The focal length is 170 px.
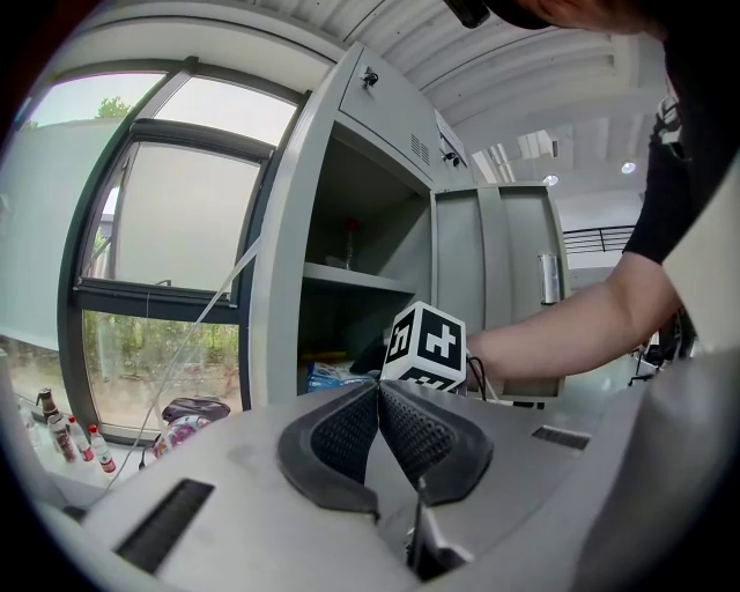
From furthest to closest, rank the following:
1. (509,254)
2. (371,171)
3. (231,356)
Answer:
(231,356) → (371,171) → (509,254)

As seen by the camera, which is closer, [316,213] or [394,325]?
[394,325]

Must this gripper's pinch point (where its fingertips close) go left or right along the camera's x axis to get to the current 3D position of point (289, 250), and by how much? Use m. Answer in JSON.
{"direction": "left", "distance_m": 0.088}

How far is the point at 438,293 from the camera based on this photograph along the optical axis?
33.0 cm

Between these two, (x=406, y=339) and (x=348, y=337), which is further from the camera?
(x=348, y=337)

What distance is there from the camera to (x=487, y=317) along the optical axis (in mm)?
271

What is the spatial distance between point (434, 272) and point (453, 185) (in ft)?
1.021

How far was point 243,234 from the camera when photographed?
0.675 metres

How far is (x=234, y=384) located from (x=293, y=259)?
0.953 m

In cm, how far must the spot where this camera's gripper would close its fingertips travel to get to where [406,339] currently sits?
5.6

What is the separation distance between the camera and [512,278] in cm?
26.3

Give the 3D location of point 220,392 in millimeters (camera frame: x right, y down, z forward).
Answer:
(-777, 500, 656)

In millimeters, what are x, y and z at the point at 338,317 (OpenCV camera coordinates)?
(-123, 81, 620)

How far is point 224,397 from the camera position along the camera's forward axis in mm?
663

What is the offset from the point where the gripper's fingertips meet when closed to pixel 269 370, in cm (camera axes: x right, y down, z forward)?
(-10.3, 1.7, 3.3)

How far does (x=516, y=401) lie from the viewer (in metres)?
0.225

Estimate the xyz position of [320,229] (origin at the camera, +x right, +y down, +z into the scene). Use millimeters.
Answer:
(-170, -218, 548)

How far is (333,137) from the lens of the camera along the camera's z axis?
21.2 cm

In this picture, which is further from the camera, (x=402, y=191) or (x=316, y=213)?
(x=316, y=213)

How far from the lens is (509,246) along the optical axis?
0.266 metres

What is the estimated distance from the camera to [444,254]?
13.02 inches

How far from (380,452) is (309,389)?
0.516ft

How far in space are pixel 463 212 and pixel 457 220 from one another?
2.2 centimetres

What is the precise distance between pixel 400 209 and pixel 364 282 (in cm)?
26.9

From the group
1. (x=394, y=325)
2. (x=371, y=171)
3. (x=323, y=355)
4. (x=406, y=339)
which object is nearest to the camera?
(x=406, y=339)

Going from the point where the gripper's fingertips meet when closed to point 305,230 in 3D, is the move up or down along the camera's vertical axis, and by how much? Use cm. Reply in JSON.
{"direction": "up", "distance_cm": 12.0}

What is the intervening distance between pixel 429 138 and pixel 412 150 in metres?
0.148
